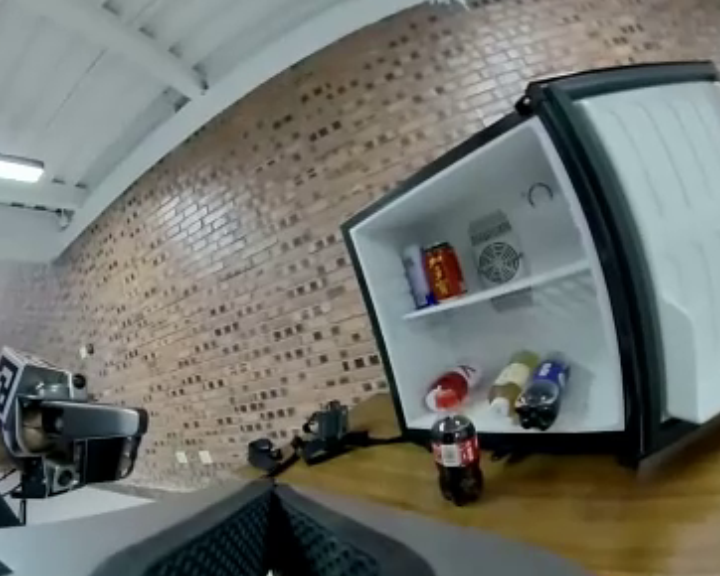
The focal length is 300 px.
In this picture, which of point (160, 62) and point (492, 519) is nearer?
point (492, 519)

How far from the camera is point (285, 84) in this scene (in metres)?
1.65

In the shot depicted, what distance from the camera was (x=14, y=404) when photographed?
0.14 m

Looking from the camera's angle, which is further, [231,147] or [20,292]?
[20,292]

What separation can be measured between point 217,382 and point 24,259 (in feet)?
8.49

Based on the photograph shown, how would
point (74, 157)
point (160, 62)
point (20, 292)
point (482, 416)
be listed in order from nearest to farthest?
point (482, 416) < point (160, 62) < point (74, 157) < point (20, 292)

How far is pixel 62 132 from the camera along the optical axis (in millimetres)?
1458

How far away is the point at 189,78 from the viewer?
65.17 inches

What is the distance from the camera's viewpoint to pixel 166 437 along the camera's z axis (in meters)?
1.79

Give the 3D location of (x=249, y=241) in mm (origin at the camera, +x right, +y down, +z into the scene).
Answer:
(-628, -285, 1665)

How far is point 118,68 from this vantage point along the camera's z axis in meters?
1.35

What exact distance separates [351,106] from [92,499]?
13.346ft

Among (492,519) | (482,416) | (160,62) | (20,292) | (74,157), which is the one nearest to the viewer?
(492,519)

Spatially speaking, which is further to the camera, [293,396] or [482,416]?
[293,396]

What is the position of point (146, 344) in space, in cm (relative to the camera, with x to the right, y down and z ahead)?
(-157.2, 40.2, 182.7)

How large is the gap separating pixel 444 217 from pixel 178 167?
6.280 ft

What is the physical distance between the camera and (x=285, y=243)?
1.62 metres

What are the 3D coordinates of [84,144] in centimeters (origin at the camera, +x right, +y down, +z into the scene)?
(-212.0, -129.1, 169.3)

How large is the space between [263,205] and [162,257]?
0.87 metres

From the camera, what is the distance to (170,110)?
6.034 feet

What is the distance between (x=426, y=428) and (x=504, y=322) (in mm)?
305

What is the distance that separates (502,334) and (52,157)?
10.405 feet

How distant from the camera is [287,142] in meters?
1.63
